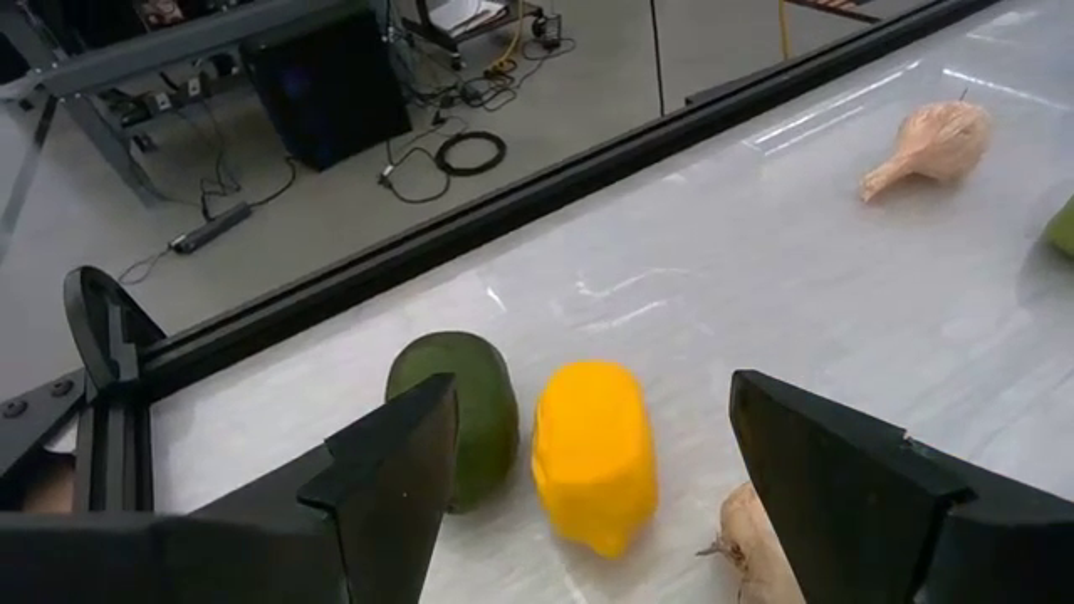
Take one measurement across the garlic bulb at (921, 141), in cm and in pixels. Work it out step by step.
Real span ≈ 3.6 cm
Opposite edges: (914, 113), (930, 177)
Apparent span = √((930 − 914)² + (177 − 113)²) = 66 px
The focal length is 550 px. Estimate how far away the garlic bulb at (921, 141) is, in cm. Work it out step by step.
Distance = focal length × real span / apparent span = 550 × 3.6 / 66 = 30.0 cm
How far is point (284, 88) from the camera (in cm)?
185.6
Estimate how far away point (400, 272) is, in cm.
30.8
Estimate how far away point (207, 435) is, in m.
0.25
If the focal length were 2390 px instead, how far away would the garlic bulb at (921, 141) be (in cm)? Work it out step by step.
Distance = focal length × real span / apparent span = 2390 × 3.6 / 66 = 130.4 cm
